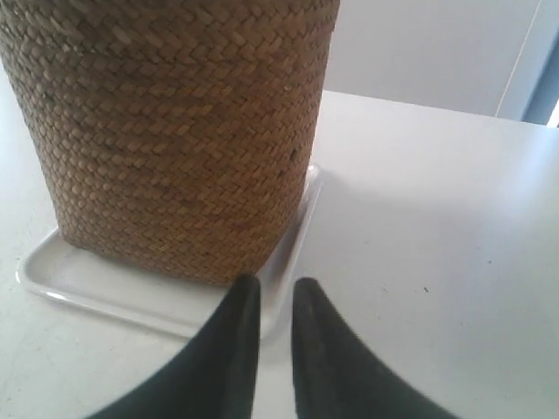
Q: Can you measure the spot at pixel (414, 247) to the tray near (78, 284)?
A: As the crow flies, the spot at pixel (414, 247) to the tray near (78, 284) is 0.285 meters.
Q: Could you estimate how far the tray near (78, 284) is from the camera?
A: The tray near (78, 284) has a depth from the camera of 0.344 meters.
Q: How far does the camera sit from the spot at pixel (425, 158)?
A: The scene depth at the spot at pixel (425, 158) is 0.560 meters.
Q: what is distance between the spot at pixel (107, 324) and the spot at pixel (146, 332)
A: The estimated distance from the spot at pixel (146, 332) to the spot at pixel (107, 324) is 0.028 meters.
